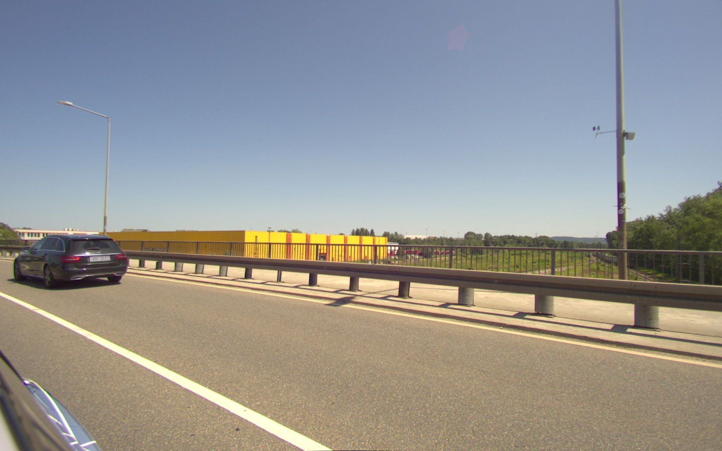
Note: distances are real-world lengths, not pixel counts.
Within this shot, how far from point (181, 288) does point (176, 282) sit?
1.26m

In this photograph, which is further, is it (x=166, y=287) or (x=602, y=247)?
(x=166, y=287)

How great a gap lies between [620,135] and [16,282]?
16.6 metres

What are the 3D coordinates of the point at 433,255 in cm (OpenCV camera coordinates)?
(215, 84, 1033)

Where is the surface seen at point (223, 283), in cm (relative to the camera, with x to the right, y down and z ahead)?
(-360, 157, 1027)

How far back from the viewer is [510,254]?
350 inches

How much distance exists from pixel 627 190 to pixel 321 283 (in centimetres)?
716

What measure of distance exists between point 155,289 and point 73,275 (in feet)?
6.58

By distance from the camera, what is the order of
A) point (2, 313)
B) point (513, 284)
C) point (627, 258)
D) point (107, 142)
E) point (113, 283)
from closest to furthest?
point (513, 284), point (2, 313), point (627, 258), point (113, 283), point (107, 142)

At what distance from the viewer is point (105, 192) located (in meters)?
23.0

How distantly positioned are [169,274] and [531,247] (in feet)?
36.2

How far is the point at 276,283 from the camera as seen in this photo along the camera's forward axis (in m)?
9.69

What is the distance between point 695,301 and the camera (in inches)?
183

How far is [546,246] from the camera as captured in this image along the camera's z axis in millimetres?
8474

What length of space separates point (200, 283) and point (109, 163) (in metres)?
17.6

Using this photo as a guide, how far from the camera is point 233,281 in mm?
10359

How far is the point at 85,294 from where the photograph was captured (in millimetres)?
8820

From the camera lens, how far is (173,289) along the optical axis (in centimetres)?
975

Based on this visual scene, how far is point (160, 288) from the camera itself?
31.7ft

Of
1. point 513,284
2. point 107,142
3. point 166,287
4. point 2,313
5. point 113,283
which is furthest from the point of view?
point 107,142

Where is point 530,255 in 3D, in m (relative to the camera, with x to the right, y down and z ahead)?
(4.08, 0.70, 8.77)

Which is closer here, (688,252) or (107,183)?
(688,252)
